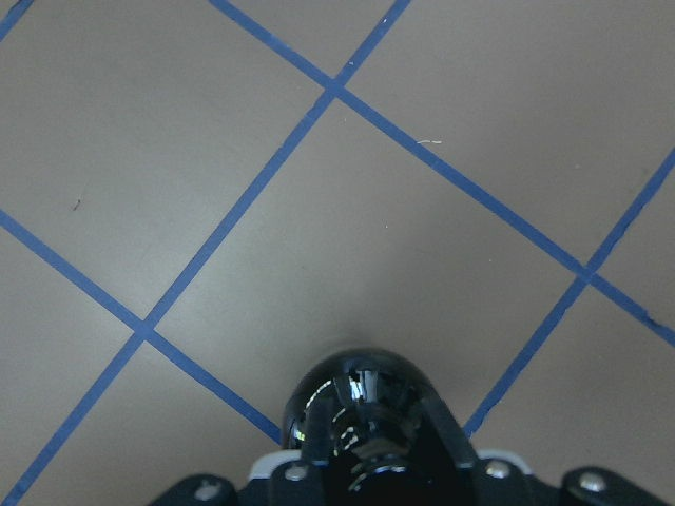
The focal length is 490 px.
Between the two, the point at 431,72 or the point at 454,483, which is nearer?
the point at 454,483

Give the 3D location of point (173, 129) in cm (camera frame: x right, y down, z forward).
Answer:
(-13.2, -9.6, 38.1)

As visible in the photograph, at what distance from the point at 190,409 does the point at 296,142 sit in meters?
0.220

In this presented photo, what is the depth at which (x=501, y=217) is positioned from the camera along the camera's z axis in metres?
0.373

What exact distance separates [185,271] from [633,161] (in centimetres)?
35.4

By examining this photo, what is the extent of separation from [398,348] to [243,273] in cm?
13.1

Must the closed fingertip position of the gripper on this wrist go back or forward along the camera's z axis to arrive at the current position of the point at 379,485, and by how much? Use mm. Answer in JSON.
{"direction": "back", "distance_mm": 27}

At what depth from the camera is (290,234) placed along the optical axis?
0.375 metres

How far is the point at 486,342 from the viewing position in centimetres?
36.9

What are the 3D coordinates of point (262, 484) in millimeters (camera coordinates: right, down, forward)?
(-19, 55, 116)

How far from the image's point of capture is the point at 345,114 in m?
0.379

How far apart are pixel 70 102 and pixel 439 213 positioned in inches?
11.89

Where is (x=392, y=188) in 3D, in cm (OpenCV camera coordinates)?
(3.9, -4.9, 37.5)

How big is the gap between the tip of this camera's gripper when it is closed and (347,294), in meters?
0.213

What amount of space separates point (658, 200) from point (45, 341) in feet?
1.581

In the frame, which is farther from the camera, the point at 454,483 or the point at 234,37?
the point at 234,37

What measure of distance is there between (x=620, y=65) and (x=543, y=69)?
6.0cm

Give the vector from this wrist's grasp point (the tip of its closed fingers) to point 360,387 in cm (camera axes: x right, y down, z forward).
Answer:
(-0.5, -0.4, 3.6)

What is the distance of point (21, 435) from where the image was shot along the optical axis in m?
0.372

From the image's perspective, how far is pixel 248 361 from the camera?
1.218 ft

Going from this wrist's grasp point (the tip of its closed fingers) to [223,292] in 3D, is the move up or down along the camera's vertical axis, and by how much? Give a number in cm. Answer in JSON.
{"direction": "up", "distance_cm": 2.7}

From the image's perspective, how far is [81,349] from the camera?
37.4 cm

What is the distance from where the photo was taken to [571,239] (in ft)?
1.217

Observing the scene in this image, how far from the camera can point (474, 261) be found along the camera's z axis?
1.219 feet
